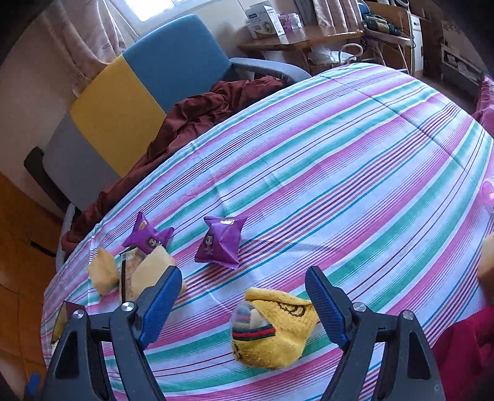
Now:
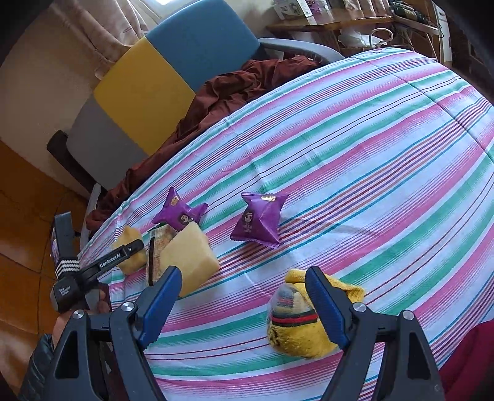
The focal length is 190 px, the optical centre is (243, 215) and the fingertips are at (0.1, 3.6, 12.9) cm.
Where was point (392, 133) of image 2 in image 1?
[352, 149]
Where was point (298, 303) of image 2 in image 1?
[255, 318]
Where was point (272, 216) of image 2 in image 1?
[231, 239]
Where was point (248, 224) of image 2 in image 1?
[209, 247]
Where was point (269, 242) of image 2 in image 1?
[229, 263]
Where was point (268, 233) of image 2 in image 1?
[228, 255]
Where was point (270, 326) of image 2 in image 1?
[232, 341]
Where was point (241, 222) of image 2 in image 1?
[203, 246]
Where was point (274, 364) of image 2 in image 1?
[244, 377]
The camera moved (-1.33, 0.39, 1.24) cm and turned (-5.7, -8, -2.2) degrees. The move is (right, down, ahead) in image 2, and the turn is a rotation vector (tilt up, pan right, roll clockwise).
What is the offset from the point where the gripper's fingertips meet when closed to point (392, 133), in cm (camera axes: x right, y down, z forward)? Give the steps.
Match in image 1: (352, 149)
Lens distortion: too large to triangulate
Estimated depth ≈ 16.6 cm
Right of the camera ≈ 18.7 cm
Down from the camera ≈ -10.2 cm
From the fingertips = (right, down, depth) - fingertips = (18.7, -10.2, 16.6) - (0.1, 3.6, 12.9) = (18.6, -13.8, 3.7) cm
Would closing now pinch that exact spot? no
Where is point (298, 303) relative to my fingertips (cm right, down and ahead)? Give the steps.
Match in image 1: (255, 318)
Lens distortion: too large to triangulate
Estimated depth ≈ 11.1 cm
Right of the camera ≈ 3.6 cm
Down from the camera ≈ 5.8 cm
From the fingertips = (right, down, depth) - fingertips = (3.6, 5.8, 11.1) - (0.1, 3.6, 12.9) = (3.5, 2.2, -1.8) cm
Would closing now pinch that exact spot? maybe
